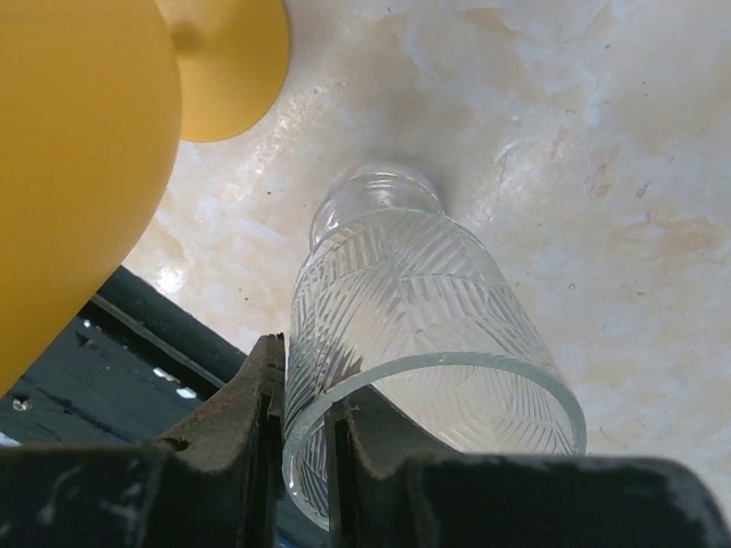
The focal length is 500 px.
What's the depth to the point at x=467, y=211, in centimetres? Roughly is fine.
Its depth is about 21 centimetres.
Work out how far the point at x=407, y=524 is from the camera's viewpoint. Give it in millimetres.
It's 31 millimetres away.
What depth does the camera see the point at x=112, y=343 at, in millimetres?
It's about 250 millimetres away.
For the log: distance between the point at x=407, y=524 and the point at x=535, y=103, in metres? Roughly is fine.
My estimate is 0.18 metres.
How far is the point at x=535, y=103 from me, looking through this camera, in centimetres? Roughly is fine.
18 centimetres or so.
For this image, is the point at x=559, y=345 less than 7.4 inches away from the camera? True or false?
false
